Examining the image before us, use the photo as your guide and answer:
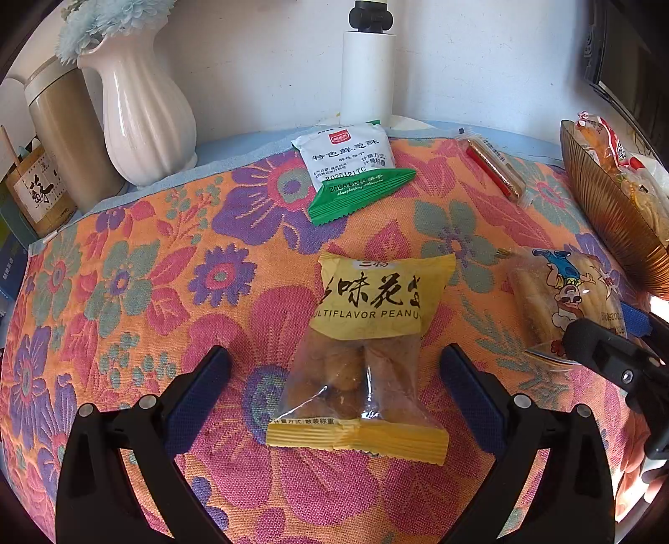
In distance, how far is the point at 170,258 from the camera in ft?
0.458

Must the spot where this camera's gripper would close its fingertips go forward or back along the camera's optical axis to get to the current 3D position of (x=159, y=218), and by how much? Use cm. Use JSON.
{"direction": "forward", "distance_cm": 2.8}

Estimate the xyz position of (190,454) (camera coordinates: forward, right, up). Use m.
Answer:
(0.079, -0.063, -0.078)

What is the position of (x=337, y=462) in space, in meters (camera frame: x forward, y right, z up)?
(0.082, 0.001, -0.073)

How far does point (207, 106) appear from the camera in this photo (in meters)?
0.217

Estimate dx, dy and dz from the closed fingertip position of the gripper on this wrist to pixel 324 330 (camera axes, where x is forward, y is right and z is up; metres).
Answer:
(-0.039, -0.003, 0.015)

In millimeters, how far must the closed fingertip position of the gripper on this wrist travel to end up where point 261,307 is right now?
41

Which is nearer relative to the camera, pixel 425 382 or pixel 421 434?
pixel 421 434

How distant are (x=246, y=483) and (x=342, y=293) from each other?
0.089 metres

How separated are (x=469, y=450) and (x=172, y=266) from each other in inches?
7.27

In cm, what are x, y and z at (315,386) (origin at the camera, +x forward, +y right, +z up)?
(8.1, -0.6, -3.7)

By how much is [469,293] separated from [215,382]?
0.423 ft

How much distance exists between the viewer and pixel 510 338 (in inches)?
4.27

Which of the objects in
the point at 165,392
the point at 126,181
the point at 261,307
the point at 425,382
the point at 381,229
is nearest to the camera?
the point at 165,392

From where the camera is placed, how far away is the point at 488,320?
0.115 m

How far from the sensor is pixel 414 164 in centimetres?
16.1

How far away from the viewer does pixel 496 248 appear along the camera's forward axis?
0.142 metres

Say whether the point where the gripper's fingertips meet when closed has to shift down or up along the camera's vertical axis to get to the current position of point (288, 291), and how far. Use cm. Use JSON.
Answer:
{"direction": "up", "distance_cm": 2.7}

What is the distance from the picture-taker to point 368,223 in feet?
0.478

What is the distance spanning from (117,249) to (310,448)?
188 mm

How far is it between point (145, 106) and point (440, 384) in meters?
0.269

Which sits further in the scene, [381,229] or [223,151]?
[223,151]

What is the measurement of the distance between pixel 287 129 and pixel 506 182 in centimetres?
23.6

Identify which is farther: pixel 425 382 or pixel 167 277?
pixel 167 277

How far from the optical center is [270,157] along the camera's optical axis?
0.176m

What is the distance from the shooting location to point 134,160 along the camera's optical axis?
15.3cm

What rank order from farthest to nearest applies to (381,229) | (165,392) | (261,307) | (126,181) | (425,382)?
1. (126,181)
2. (381,229)
3. (261,307)
4. (425,382)
5. (165,392)
